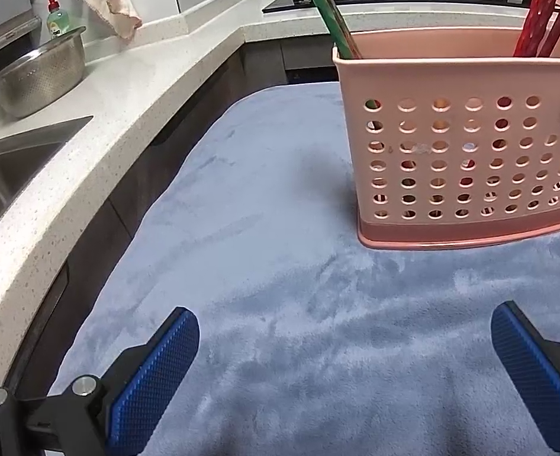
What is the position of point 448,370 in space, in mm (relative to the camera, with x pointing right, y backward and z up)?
(92, -181, -83)

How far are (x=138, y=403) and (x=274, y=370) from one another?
0.14 m

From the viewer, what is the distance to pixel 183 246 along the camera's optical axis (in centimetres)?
31.6

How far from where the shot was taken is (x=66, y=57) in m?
0.60

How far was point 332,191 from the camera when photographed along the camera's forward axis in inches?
12.73

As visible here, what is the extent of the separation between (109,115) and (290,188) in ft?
1.01

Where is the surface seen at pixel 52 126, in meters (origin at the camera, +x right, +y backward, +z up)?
(-0.391, -0.511, 0.157)

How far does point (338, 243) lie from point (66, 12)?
3.113 feet

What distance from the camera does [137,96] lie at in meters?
0.49

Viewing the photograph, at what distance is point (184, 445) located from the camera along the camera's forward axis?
18.3 centimetres

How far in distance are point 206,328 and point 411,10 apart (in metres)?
0.70

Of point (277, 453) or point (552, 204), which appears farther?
point (552, 204)

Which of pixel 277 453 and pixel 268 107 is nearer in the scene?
pixel 277 453

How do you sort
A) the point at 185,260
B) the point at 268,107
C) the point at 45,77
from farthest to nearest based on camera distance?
the point at 45,77
the point at 268,107
the point at 185,260

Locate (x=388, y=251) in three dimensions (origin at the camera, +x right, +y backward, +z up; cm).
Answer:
(7.9, -25.9, -1.8)

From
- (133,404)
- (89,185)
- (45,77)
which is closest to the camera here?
(133,404)

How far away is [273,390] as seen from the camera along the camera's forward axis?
20.0 centimetres

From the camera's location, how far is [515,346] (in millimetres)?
85

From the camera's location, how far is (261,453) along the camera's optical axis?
6.80 inches

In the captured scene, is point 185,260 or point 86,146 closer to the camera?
point 185,260

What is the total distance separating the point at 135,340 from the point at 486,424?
0.23 m

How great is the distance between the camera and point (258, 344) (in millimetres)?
225

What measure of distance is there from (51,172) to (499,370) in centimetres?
47.9
